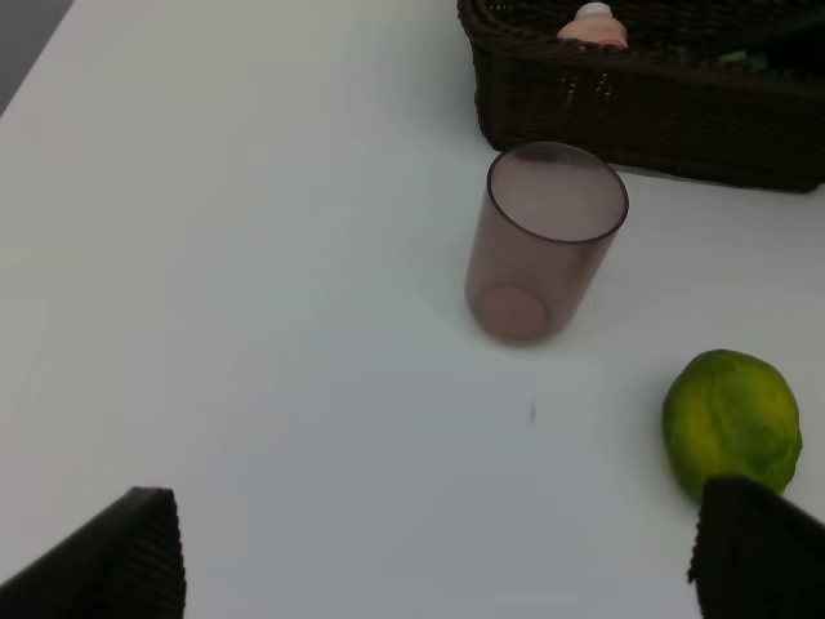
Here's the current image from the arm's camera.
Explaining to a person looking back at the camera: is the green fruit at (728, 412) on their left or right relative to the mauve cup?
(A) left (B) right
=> A
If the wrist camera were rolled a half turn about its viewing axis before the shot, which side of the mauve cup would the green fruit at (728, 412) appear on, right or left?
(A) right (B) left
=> B
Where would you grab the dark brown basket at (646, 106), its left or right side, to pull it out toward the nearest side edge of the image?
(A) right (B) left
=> A
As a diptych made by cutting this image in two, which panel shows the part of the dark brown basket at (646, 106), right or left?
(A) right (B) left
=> A
